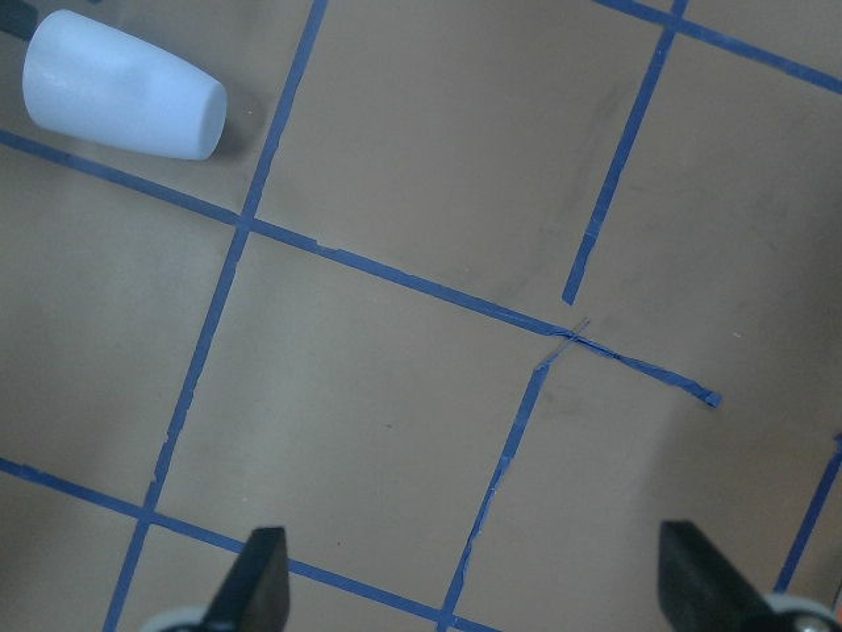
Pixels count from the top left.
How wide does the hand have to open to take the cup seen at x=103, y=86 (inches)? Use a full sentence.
The true width of the cup seen at x=103, y=86 is 2.8 in.
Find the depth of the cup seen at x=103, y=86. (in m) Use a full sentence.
In this image, the depth of the cup seen at x=103, y=86 is roughly 0.381 m.
